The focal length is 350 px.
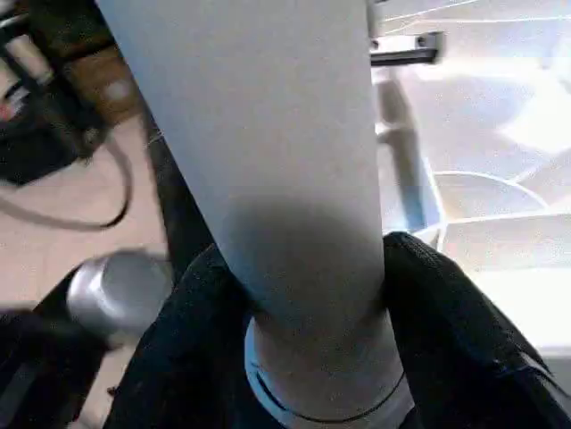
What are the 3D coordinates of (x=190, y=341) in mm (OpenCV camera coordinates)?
(-19, 24, 68)

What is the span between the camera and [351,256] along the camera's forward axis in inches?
2.95

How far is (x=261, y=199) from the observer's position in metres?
0.065

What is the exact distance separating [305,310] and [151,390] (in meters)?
0.036

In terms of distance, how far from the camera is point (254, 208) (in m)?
0.067

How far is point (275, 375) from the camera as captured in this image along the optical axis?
0.107 m

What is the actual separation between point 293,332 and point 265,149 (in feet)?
0.167

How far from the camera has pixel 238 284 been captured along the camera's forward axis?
85 millimetres

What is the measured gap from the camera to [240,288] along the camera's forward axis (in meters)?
0.086

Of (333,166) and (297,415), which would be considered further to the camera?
(297,415)

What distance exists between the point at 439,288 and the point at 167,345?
56mm

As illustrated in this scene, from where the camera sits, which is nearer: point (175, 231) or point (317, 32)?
point (317, 32)

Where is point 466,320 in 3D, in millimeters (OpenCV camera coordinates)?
(34, 20, 66)

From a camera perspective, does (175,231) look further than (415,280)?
Yes

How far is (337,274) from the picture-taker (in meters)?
0.077

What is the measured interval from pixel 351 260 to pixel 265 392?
0.062m

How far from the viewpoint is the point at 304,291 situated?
0.079 metres
